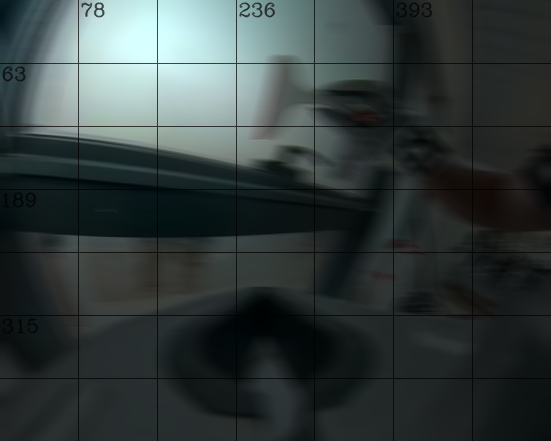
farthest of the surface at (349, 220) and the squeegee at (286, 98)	The surface at (349, 220)
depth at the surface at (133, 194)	15 cm
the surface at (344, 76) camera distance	36 cm
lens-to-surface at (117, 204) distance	14 cm
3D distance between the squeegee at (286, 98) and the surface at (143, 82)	20 cm
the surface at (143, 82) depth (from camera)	14 cm
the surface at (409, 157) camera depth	19 cm
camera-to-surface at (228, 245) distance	38 cm
